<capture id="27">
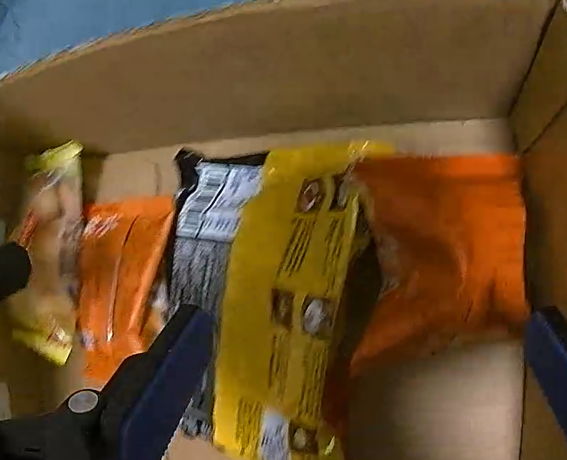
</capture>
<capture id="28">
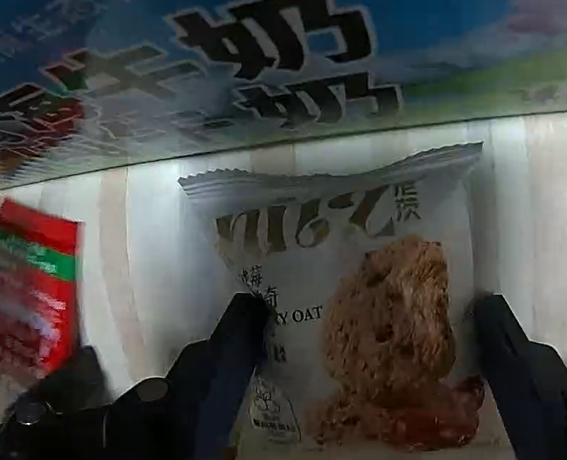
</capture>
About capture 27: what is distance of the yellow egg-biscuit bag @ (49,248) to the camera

Roughly 0.239 m.

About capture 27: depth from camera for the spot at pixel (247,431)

Roughly 0.190 m.

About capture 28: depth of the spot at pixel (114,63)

Roughly 0.075 m.

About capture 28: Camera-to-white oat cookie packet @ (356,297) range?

Roughly 0.113 m.

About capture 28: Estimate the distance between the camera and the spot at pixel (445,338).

Roughly 0.106 m.

